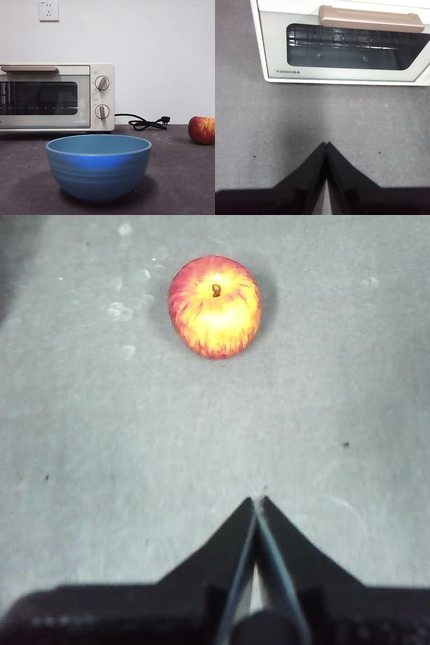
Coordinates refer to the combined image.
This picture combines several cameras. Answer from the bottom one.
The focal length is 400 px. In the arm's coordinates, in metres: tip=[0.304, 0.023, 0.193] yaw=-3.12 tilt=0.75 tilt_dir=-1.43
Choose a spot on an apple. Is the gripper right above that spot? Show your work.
Apple: at (215, 307)
Spot straight below the gripper: (283, 550)
Error right in the picture: about -0.046 m
Error up in the picture: about 0.173 m
Picture right, in the arm's axes = (cos(yaw), sin(yaw)) = (cos(-3.12), sin(-3.12)) = (-1.000, -0.022)
Picture up, in the arm's axes = (-sin(yaw), cos(yaw)) = (0.022, -1.000)
Move = error right * picture right + error up * picture up = -0.046 * (-1.000, -0.022) + 0.173 * (0.022, -1.000) = (0.050, -0.172) m
Target = tip + move = (0.304, 0.023) + (0.050, -0.172) = (0.354, -0.149) m
Length of the move = sqrt(0.050^2 + (-0.172)^2) = 0.179 m
Lined up (within 0.02 m)? 0.179 >= 0.02, so no
